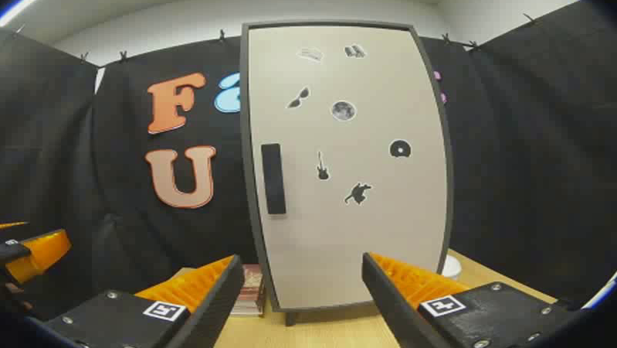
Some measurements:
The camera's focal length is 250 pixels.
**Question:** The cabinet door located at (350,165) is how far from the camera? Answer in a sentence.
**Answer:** The distance between the lens and the cabinet door located at (350,165) is 428 mm.

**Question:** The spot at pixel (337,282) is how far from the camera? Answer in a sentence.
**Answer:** The distance between the lens and the spot at pixel (337,282) is 432 mm.

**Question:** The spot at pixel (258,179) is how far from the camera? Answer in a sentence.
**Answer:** The distance between the lens and the spot at pixel (258,179) is 410 mm.

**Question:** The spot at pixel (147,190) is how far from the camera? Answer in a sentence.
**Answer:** The distance between the lens and the spot at pixel (147,190) is 827 mm.

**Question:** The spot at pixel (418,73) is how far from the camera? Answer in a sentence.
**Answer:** The distance between the lens and the spot at pixel (418,73) is 443 mm.

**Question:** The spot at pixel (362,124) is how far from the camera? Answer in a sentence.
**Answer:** The distance between the lens and the spot at pixel (362,124) is 430 mm.

